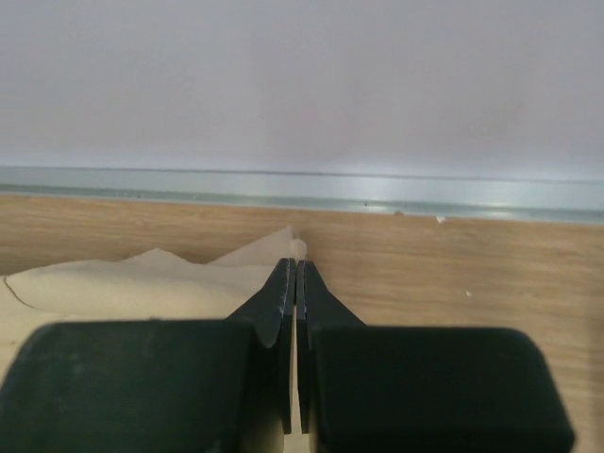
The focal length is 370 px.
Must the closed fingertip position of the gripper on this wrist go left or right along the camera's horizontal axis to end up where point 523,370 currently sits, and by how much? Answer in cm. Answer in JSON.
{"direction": "right", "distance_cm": 2.2}

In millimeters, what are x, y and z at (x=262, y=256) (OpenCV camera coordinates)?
(-31, 23, 282)

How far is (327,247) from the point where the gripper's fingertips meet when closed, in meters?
0.134

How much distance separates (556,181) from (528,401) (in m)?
0.282

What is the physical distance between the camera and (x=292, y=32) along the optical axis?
0.187 m

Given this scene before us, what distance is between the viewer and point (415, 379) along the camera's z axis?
0.032 metres

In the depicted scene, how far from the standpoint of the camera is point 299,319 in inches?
3.44

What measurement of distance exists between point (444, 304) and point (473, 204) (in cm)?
7.7

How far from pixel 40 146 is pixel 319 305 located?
37.1cm

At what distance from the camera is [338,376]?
0.032 m

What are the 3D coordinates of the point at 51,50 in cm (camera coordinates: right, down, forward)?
(-15.6, -10.9, 22.6)

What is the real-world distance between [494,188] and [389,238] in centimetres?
8.4

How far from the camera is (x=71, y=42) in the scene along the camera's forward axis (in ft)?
0.713

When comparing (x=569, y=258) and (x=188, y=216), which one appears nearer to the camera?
(x=569, y=258)

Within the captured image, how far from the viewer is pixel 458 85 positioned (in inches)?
7.85

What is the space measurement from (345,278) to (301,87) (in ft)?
0.443

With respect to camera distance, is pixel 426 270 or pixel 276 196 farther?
pixel 276 196

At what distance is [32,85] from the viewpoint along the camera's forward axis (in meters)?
0.264

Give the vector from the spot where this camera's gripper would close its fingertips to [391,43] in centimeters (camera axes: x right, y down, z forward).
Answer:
(4.6, -10.9, 3.3)

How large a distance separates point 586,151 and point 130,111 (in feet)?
1.028

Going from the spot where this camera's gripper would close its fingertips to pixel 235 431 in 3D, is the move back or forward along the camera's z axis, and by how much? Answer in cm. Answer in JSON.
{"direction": "back", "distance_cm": 11.4}

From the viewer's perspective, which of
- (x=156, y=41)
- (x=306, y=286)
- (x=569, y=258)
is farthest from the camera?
(x=569, y=258)

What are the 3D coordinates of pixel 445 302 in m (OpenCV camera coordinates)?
(0.096, 0.052, 0.249)

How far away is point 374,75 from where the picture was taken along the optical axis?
20.4 centimetres

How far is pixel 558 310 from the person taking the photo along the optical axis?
0.231 metres

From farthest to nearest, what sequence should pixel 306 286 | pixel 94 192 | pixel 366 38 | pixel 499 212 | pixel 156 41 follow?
pixel 94 192 > pixel 499 212 > pixel 156 41 > pixel 366 38 > pixel 306 286

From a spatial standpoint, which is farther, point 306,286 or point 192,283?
point 192,283
